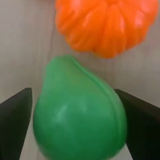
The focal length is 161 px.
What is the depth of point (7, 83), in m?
0.12
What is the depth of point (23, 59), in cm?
11.6
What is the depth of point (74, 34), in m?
0.08
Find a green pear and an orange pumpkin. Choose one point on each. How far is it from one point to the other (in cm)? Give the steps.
Green pear: at (78, 113), depth ≈ 7.5 cm
Orange pumpkin: at (108, 15), depth ≈ 7.1 cm
Gap in the image plane ≈ 4.7 cm
Depth gap = 7.5 - 7.1 = 0.4 cm
Total distance = √(gap in the image plane² + depth gap²) = √(4.7² + 0.4²) = 4.7 cm
